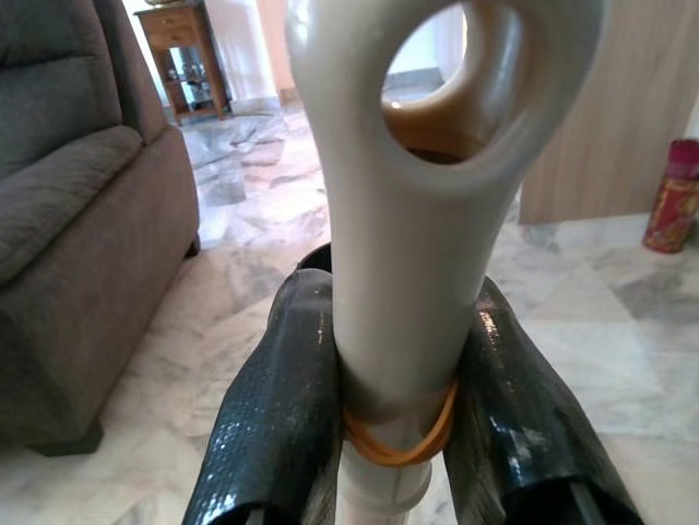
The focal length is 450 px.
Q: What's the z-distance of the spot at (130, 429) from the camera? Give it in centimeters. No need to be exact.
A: 104 centimeters.
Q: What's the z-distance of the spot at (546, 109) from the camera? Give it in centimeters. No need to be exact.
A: Somewhere near 8 centimeters.
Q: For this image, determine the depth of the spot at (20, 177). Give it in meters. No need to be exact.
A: Somewhere near 0.94 meters.
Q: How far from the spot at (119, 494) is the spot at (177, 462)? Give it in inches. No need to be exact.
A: The distance is about 5 inches.
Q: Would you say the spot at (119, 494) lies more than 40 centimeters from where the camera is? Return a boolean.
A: True
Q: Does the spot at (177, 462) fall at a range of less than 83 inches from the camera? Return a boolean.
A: True
